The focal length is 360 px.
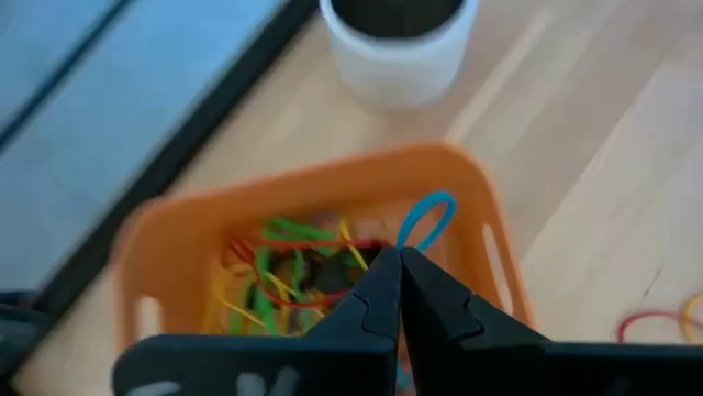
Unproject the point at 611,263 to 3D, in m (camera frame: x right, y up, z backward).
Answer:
(0.172, -0.041, -0.236)

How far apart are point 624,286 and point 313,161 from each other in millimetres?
230

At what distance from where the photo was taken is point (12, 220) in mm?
824

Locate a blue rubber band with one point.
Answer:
(427,218)

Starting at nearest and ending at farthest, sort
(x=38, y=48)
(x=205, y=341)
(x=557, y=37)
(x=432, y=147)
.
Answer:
(x=205, y=341)
(x=432, y=147)
(x=557, y=37)
(x=38, y=48)

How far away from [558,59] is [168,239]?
30.1cm

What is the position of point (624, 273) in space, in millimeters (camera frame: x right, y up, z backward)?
(179, -47, -234)

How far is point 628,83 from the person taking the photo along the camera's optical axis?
25.8cm

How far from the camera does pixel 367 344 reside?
0.113 ft

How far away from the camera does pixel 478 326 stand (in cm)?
6.1

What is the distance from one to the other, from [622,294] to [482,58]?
19.2 cm

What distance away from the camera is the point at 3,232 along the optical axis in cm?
81.8

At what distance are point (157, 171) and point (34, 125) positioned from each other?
2.982 feet

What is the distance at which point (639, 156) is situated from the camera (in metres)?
0.247

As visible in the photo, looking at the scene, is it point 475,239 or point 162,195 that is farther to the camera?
point 162,195

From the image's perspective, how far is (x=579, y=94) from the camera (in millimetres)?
260

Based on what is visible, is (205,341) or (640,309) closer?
(205,341)

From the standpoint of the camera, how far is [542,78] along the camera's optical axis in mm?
265
